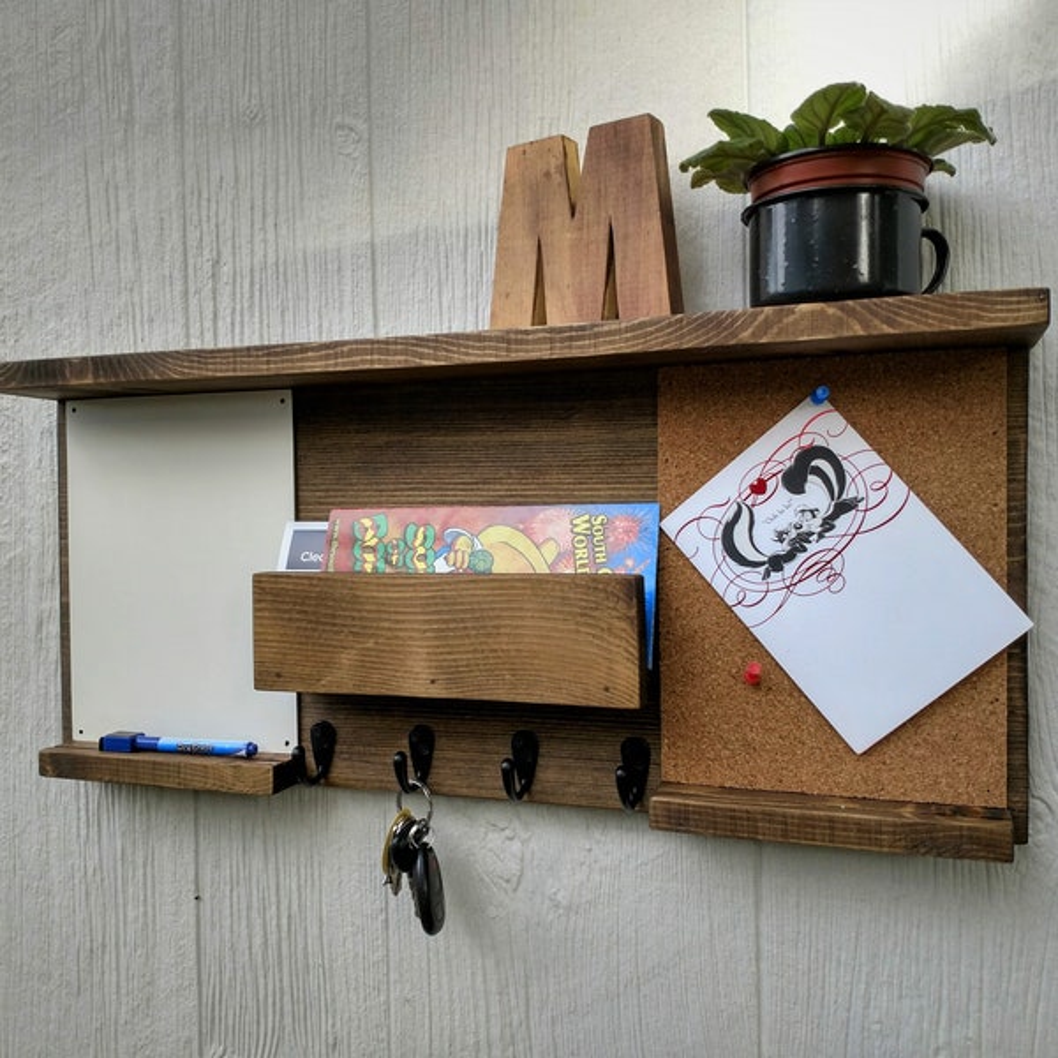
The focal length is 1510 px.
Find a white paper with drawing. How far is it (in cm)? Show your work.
Pixel: (845, 575)
Opposite edges: (732, 462), (958, 681)
Apparent span = √((958 − 732)² + (681 − 462)²) = 315 px
Real span ≈ 18.9 cm
Depth = focal length × real span / apparent span = 1510 × 18.9 / 315 = 90.6 cm
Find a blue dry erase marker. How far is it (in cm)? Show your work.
Pixel: (173, 745)
Opposite edges: (99, 741), (256, 750)
Apparent span = √((256 − 99)² + (750 − 741)²) = 157 px
Real span ≈ 10.9 cm
Depth = focal length × real span / apparent span = 1510 × 10.9 / 157 = 104.8 cm
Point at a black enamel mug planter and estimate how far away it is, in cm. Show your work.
Pixel: (840, 226)
Opposite edges: (750, 235), (938, 231)
Apparent span = √((938 − 750)² + (235 − 231)²) = 188 px
Real span ≈ 10.5 cm
Depth = focal length × real span / apparent span = 1510 × 10.5 / 188 = 84.3 cm
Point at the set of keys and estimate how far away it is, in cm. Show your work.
Pixel: (415, 861)
Opposite edges: (409, 780), (431, 935)
Apparent span = √((431 − 409)² + (935 − 780)²) = 157 px
Real span ≈ 10.1 cm
Depth = focal length × real span / apparent span = 1510 × 10.1 / 157 = 97.1 cm
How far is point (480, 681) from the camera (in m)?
0.920
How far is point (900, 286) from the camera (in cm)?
84.2
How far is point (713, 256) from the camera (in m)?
0.950
